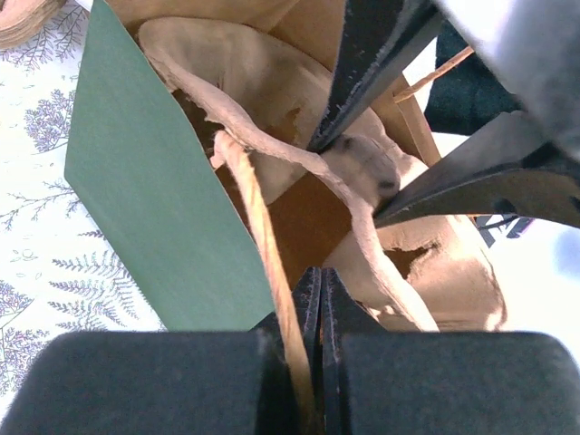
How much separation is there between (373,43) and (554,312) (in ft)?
2.29

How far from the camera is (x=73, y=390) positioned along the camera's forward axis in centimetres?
3.3

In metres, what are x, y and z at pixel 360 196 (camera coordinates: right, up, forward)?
(0.029, 0.009, 0.158)

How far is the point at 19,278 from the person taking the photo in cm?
35.9

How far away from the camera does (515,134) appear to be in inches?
4.14

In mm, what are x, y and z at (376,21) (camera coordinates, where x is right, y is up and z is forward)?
(22, 49, 96)

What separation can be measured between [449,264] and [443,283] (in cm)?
1.1

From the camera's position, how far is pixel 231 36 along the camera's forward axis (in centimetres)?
19.4

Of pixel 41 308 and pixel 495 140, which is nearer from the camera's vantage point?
pixel 495 140

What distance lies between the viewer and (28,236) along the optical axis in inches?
14.25

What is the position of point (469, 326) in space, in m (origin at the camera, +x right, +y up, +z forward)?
(0.087, -0.053, 0.179)

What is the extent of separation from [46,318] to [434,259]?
1.118 ft

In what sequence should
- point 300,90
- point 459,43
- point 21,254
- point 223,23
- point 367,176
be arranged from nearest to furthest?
point 367,176 < point 223,23 < point 300,90 < point 459,43 < point 21,254

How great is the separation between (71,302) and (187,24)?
0.975 feet

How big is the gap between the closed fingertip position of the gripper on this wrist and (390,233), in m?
0.07

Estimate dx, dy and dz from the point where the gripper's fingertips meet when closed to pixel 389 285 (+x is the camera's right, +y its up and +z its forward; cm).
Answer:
(2.1, -0.3, -1.8)

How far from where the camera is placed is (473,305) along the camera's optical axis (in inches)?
7.32

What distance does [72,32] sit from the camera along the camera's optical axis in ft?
1.24

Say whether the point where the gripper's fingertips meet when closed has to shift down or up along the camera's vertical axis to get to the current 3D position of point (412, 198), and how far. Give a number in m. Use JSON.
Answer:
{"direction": "up", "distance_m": 0.027}

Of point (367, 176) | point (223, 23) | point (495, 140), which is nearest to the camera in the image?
point (495, 140)

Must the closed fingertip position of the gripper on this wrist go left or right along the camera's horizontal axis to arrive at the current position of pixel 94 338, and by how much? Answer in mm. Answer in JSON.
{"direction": "left", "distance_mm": 30}

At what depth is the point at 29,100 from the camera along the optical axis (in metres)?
0.36

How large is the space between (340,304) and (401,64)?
75mm

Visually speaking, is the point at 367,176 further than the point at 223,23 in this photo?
No

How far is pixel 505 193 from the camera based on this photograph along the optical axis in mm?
102

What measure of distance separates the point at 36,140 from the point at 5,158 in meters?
0.03

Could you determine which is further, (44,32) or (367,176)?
(44,32)
